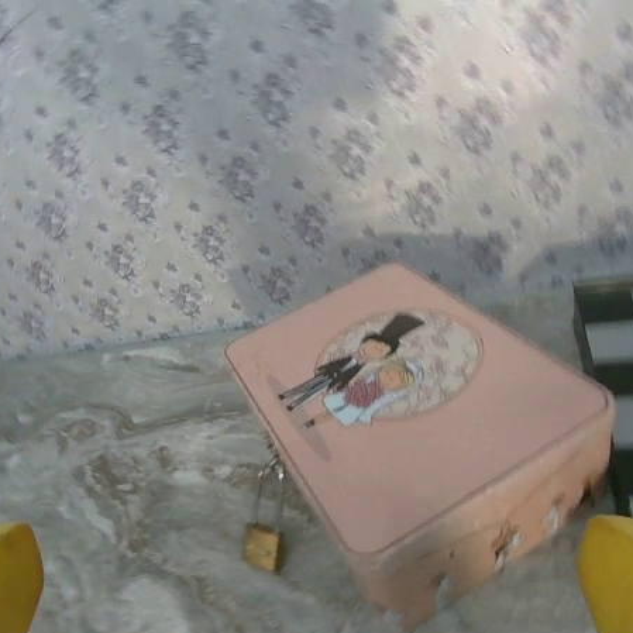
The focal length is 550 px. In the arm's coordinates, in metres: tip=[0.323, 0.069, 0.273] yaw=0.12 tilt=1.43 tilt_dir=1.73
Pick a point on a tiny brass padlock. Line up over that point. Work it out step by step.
Tiny brass padlock: at (264, 542)
Where the gripper would land: below the picture
Gap right in the picture ≈ -0.095 m
Gap up in the picture ≈ 0.182 m
Picture right, in the arm's axes = (cos(yaw), sin(yaw)) = (cos(0.12), sin(0.12)) = (0.993, 0.120)
Picture up, in the arm's axes = (-sin(yaw), cos(yaw)) = (-0.120, 0.993)
Move = gap right * picture right + gap up * picture up = -0.095 * (0.993, 0.120) + 0.182 * (-0.120, 0.993) = (-0.116, 0.169) m
New position = tip + move = (0.323, 0.069) + (-0.116, 0.169) = (0.207, 0.238) m
Distance to move = sqrt((-0.116)^2 + 0.169^2) = 0.205 m
Lined up before moving (within 0.02 m)? 0.205 >= 0.02, so no
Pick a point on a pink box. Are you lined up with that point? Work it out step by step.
Pink box: at (416, 425)
Where the gripper would land: below the picture
Gap right in the picture ≈ 0.025 m
Gap up in the picture ≈ 0.194 m
Picture right, in the arm's axes = (cos(yaw), sin(yaw)) = (cos(0.12), sin(0.12)) = (0.993, 0.120)
Picture up, in the arm's axes = (-sin(yaw), cos(yaw)) = (-0.120, 0.993)
Move = gap right * picture right + gap up * picture up = 0.025 * (0.993, 0.120) + 0.194 * (-0.120, 0.993) = (0.002, 0.196) m
New position = tip + move = (0.323, 0.069) + (0.002, 0.196) = (0.325, 0.265) m
Distance to move = sqrt(0.002^2 + 0.196^2) = 0.196 m
Lined up (within 0.02 m)? 0.196 >= 0.02, so no
